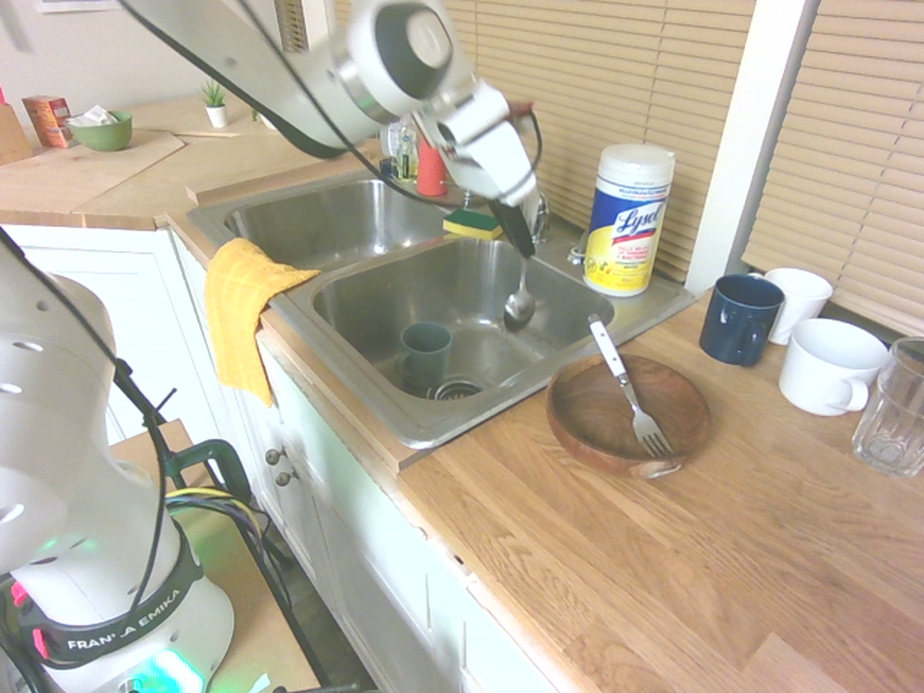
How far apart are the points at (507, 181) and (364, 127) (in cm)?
15.0
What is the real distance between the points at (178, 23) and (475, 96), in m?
0.278
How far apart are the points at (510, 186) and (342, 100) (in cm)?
18.1
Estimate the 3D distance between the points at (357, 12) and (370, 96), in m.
0.075
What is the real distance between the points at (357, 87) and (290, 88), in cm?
6.6
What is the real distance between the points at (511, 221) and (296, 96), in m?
0.278
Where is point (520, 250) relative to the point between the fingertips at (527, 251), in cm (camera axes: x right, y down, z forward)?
-1.1, 0.1, -1.4
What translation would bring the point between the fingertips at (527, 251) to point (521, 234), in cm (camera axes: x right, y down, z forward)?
-1.0, -1.7, -2.5
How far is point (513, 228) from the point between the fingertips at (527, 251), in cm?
4.6
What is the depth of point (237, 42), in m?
0.461
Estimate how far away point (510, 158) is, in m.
0.572
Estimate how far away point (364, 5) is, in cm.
50.5
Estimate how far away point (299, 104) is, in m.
0.525
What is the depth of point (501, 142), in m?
0.567
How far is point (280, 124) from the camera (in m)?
0.538
